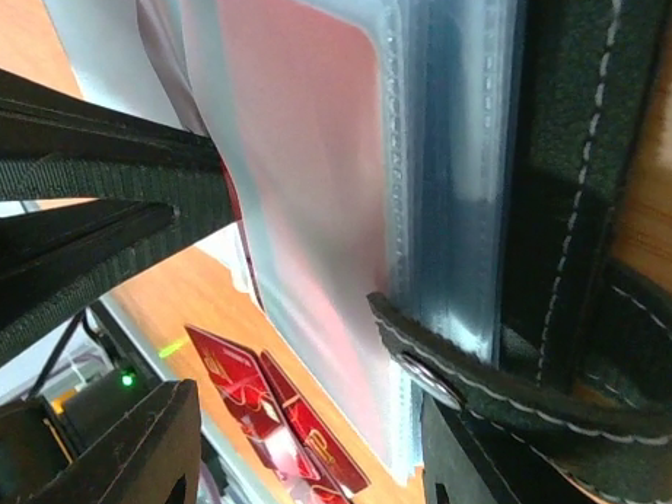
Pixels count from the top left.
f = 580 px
range to the red credit card at pixel (x=238, y=378) from gripper tips	147 millimeters
the red vip card at pixel (x=315, y=436) offset from fingertips	2 millimeters right, then 81 millimeters down, then 68 millimeters forward
